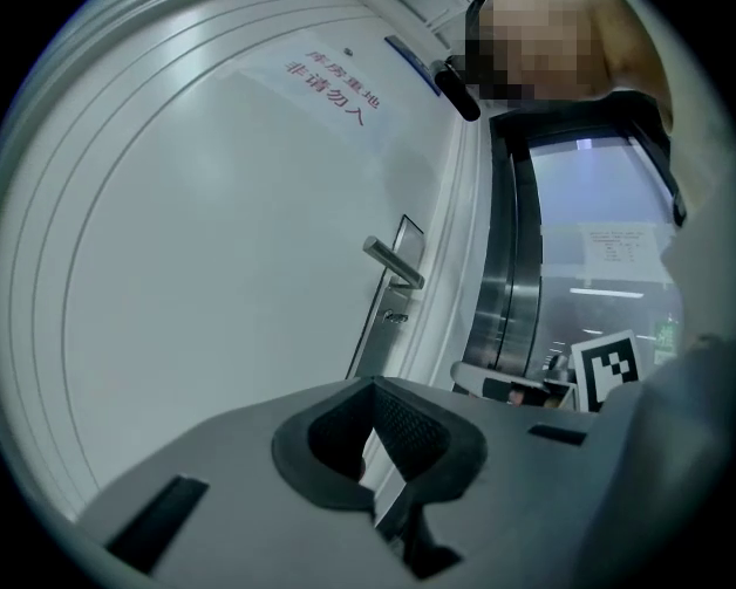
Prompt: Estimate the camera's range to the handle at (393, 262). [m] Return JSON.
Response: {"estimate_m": 0.240}

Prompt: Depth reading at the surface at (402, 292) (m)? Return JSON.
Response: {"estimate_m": 0.327}

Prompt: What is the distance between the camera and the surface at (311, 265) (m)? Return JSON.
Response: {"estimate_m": 0.236}

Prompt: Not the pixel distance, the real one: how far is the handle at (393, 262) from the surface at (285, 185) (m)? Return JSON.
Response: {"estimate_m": 0.182}

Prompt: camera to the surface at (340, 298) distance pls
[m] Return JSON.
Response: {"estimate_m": 0.268}

